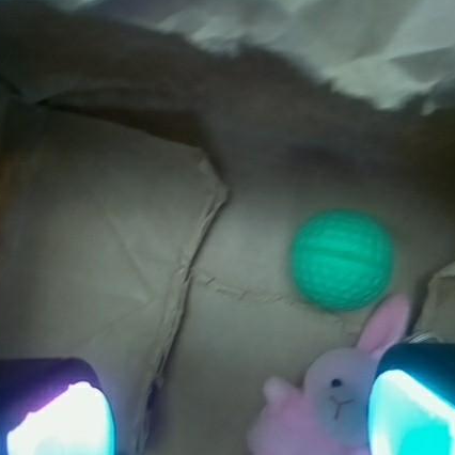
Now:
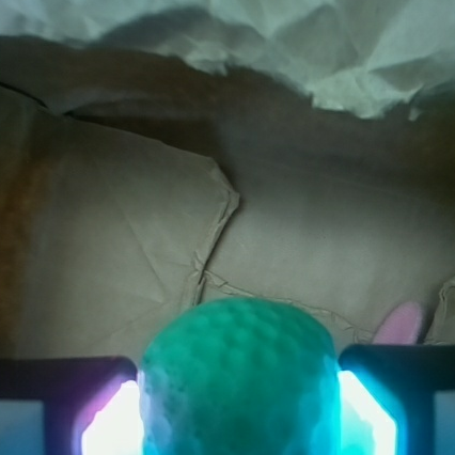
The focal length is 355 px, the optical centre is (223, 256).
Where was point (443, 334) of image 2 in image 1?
[432, 324]
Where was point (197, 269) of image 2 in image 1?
[183, 266]
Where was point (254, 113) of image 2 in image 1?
[241, 104]
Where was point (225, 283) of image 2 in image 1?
[213, 280]
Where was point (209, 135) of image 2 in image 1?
[194, 126]
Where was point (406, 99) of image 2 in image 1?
[424, 91]
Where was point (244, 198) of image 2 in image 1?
[232, 191]
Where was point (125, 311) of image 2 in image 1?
[108, 310]
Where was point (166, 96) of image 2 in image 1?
[148, 85]
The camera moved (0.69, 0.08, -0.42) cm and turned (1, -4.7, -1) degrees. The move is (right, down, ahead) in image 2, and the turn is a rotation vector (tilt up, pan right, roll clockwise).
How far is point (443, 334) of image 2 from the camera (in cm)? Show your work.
Same point in image 1: (432, 324)
Lens distortion: too large to triangulate
Depth ≈ 13.4 cm
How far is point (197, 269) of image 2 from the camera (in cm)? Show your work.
Same point in image 1: (183, 266)
Lens distortion: small
With the camera's turn undone = (183, 266) rotated by (-1, 4.7, 1) degrees = (212, 272)
Parallax in x = 212 - 197 = 15 px
Pixels from centre = 212 - 223 = -11 px
Depth = (focal length * move right - pixels from centre * move ahead) / parallax = (355 * 0.69 - (-11) * (-0.42)) / 15 = (244.95 - 4.62) / 15 = 240.33 / 15 = 16.0 cm
